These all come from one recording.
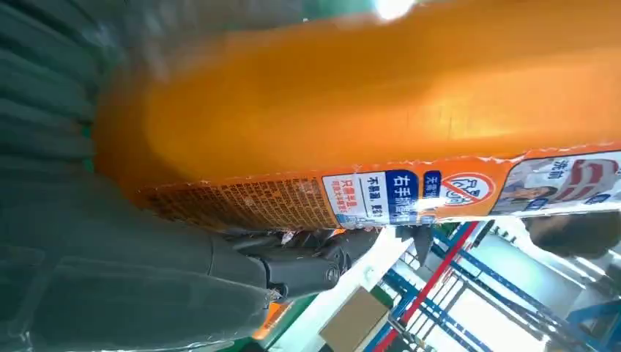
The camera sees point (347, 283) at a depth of 86.6 centimetres.
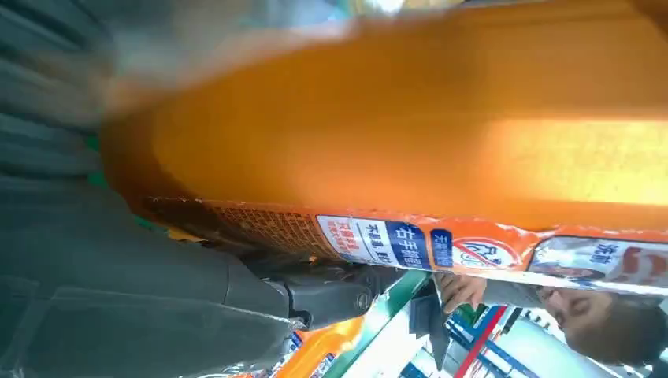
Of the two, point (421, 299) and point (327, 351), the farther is point (421, 299).
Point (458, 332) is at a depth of 233.3 centimetres.
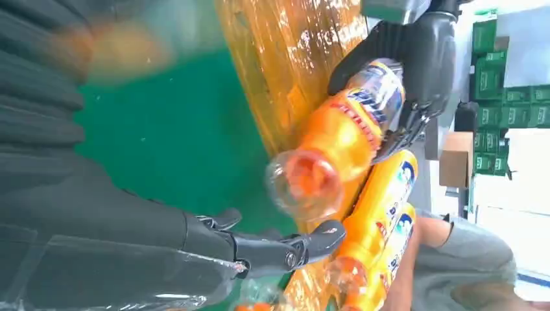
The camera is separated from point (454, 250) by 71.8 centimetres.
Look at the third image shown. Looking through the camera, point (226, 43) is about 25.3 centimetres away.
